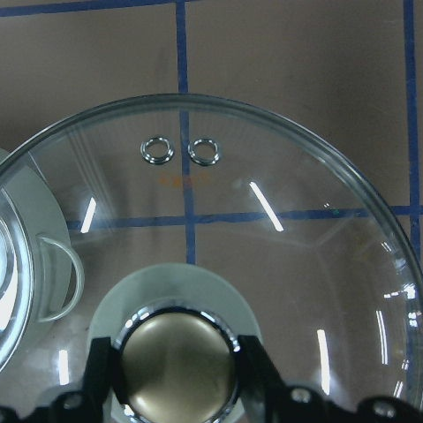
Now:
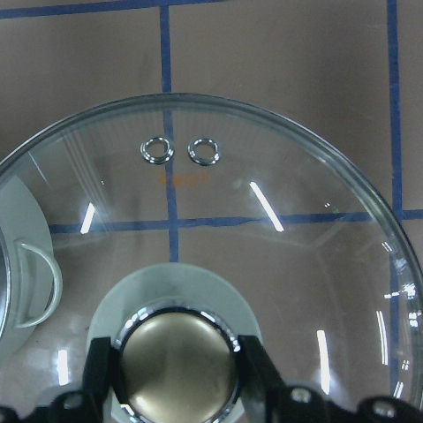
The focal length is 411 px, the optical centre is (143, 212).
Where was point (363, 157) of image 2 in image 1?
[379, 152]
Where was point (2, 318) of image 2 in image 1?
[24, 312]
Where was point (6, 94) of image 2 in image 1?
[22, 90]
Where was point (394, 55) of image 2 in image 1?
[410, 50]
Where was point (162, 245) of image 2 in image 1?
[179, 241]
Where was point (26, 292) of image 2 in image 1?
[48, 287]
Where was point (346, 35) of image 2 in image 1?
[362, 30]
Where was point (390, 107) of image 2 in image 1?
[407, 102]
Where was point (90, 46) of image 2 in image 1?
[106, 42]
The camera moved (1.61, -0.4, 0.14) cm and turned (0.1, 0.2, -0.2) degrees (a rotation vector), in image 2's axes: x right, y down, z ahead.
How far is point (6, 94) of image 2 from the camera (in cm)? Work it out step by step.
Same point in image 1: (22, 90)
Lens distortion: small
Corrected for the turn = (22, 90) rotated by (-0.1, -0.2, 0.2) degrees = (21, 90)
Disparity in x = 21 − 6 = 15 px
Pixels from centre = 21 − 143 = -122 px
Depth = (focal length × move right − pixels from centre × move ahead) / disparity = (411 × 1.61 − (-122) × 0.14) / 15 = (661.71 − (-17.08)) / 15 = 678.79 / 15 = 45.3 cm
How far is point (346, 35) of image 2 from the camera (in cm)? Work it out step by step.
Same point in image 1: (362, 30)
Lens distortion: small
Corrected for the turn = (362, 30) rotated by (-0.1, -0.2, 0.2) degrees = (361, 32)
Disparity in x = 361 − 346 = 15 px
Pixels from centre = 361 − 143 = 218 px
Depth = (focal length × move right − pixels from centre × move ahead) / disparity = (411 × 1.61 − 218 × 0.14) / 15 = (661.71 − 30.52) / 15 = 631.19 / 15 = 42.1 cm
